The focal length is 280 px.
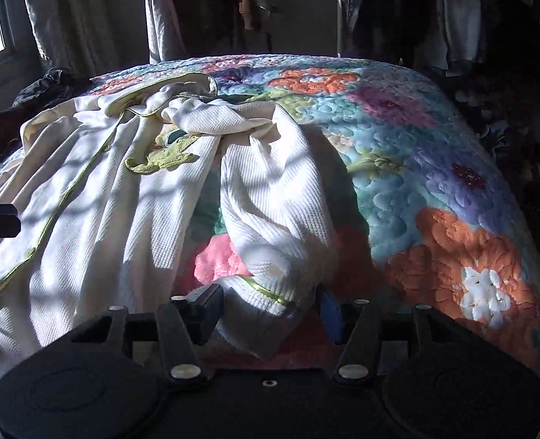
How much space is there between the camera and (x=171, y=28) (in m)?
0.894

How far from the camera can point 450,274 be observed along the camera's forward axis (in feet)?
0.625

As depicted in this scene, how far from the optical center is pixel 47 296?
0.198m

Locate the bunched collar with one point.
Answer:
[181,95]

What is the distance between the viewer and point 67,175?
0.331 m

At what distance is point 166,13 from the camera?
842 millimetres

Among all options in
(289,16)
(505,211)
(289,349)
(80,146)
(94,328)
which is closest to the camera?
(94,328)

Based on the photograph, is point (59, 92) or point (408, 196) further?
point (59, 92)

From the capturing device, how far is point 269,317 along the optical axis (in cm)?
12.9

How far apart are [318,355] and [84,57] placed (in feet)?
5.319

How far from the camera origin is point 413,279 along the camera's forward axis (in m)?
0.192

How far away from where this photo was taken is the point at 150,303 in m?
0.192

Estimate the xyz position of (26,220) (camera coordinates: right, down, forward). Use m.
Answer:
(-0.327, -0.001, 0.275)

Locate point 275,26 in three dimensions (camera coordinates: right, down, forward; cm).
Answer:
(2.1, -76.2, 93.5)

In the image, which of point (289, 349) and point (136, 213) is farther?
point (136, 213)

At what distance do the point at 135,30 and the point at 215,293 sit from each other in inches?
62.85

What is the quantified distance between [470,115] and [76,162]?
54.92 inches

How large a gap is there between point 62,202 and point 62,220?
33mm
